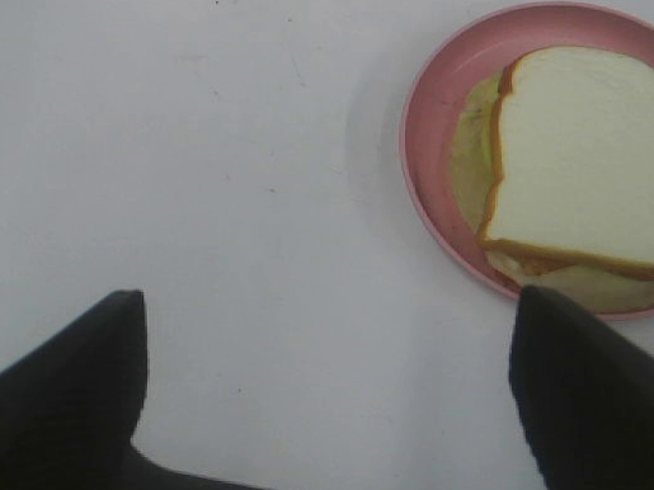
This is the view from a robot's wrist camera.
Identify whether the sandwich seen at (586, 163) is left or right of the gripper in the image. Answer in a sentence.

For alignment with the sandwich seen at (586, 163), the direction of travel is right.

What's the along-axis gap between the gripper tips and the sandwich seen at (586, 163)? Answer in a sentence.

In the gripper's forward direction, the gap from the tips to the sandwich seen at (586, 163) measures 0.226 m.

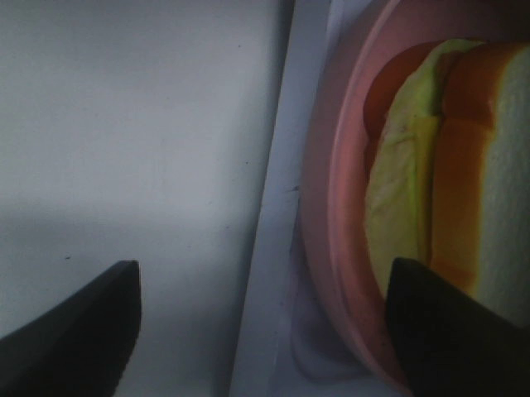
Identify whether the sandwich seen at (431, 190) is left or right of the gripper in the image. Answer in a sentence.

For alignment with the sandwich seen at (431, 190), the direction of travel is right.

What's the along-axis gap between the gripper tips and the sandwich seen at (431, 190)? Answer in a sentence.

In the gripper's forward direction, the gap from the tips to the sandwich seen at (431, 190) measures 0.065 m.

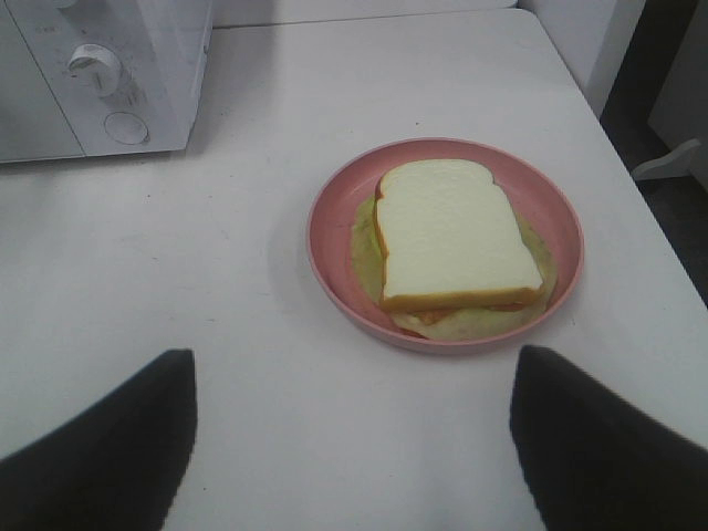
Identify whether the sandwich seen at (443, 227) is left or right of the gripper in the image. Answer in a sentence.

For alignment with the sandwich seen at (443, 227), the direction of travel is right.

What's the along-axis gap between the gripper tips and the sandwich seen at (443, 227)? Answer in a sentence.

In the gripper's forward direction, the gap from the tips to the sandwich seen at (443, 227) measures 0.273 m.

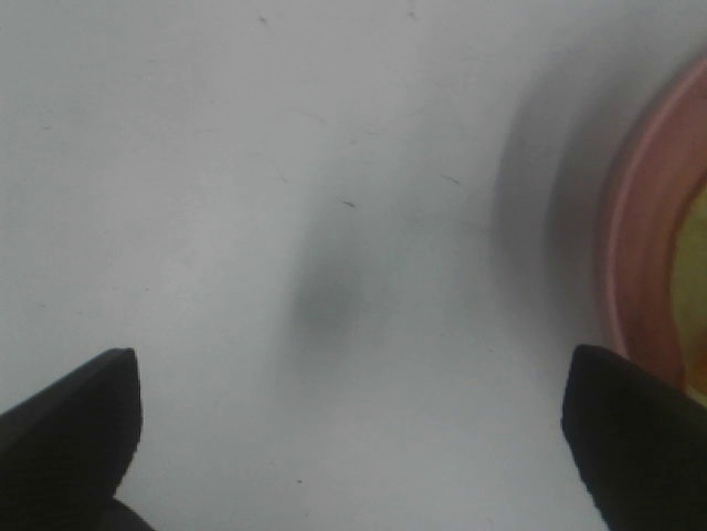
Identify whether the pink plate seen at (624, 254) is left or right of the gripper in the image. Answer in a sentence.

For alignment with the pink plate seen at (624, 254), the direction of travel is right.

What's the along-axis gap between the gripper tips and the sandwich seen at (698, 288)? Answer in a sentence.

In the gripper's forward direction, the gap from the tips to the sandwich seen at (698, 288) measures 0.086 m.

